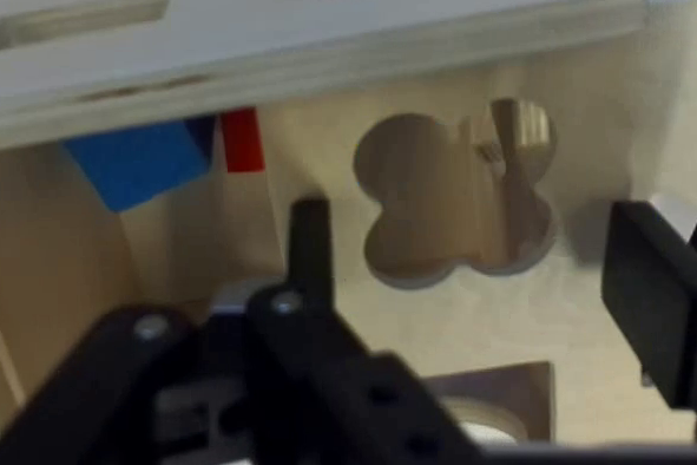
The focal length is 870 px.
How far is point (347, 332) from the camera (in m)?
0.116
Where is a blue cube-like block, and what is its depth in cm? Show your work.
Pixel: (138, 161)
Edge pixels: (88, 176), (212, 152)
Apparent size = √((212 − 88)² + (176 − 152)²) = 126 px
Real size ≈ 3.2 cm
Distance from the camera = focal length × real size / apparent size = 870 × 3.2 / 126 = 22.1 cm
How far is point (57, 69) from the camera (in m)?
0.151
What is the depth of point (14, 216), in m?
0.192
